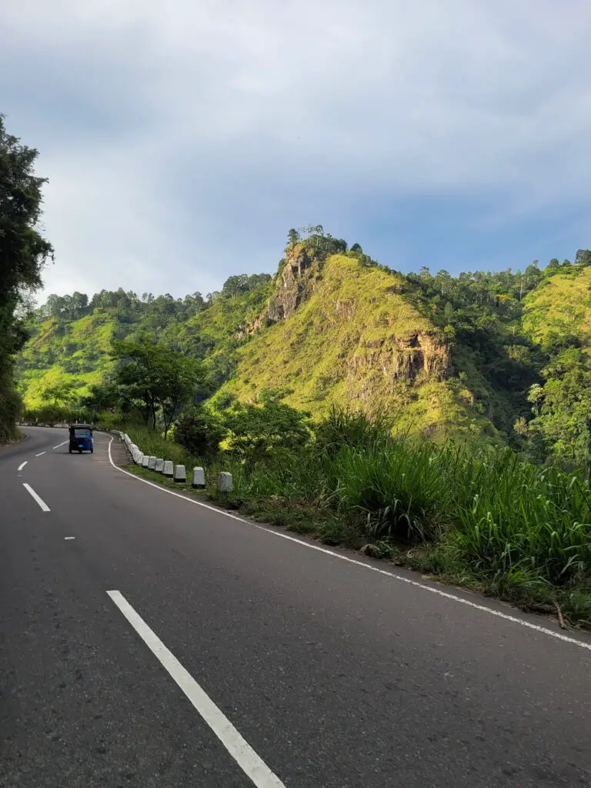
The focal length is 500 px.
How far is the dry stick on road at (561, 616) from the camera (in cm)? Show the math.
Endpoints: (555, 600), (565, 629)
True span ≈ 29.5 cm
Apparent span = sqrt((565 - 555)^2 + (629 - 600)^2) = 31 px
Distance = focal length * true span / apparent span = 500 * 29.5 / 31 = 475.8 cm
